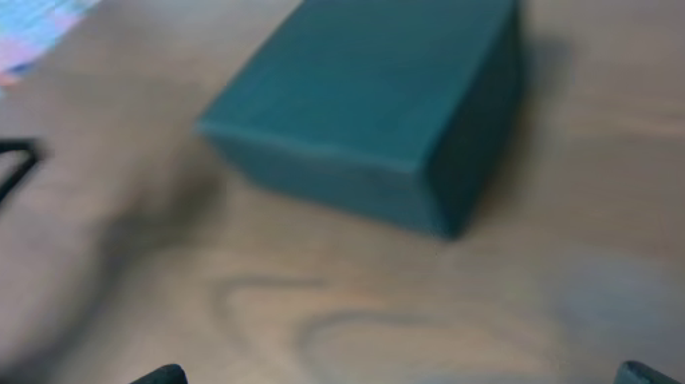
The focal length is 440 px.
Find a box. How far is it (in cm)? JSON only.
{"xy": [361, 118], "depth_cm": 27.5}
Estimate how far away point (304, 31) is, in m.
0.353
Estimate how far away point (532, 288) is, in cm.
27.7
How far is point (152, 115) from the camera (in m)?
0.536
